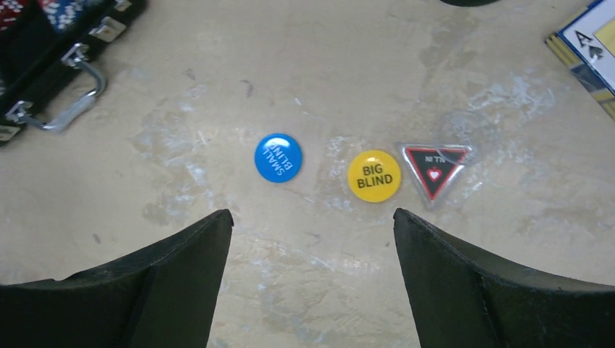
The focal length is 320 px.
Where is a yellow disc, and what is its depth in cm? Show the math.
Pixel: (374, 172)
Edges: (347, 176), (400, 176)
Apparent size = 400 − 347 = 53 px
Physical size ≈ 4.9 cm
Distance from the camera = focal length × physical size / apparent size = 320 × 4.9 / 53 = 29.6 cm
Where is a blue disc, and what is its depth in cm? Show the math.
Pixel: (278, 157)
Edges: (278, 133), (278, 182)
Apparent size = 182 − 133 = 49 px
Physical size ≈ 4.9 cm
Distance from the camera = focal length × physical size / apparent size = 320 × 4.9 / 49 = 32.0 cm
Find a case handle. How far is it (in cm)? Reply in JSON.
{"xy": [75, 58], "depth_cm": 33.5}
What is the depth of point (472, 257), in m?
0.09
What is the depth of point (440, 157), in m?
0.28
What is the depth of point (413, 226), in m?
0.12
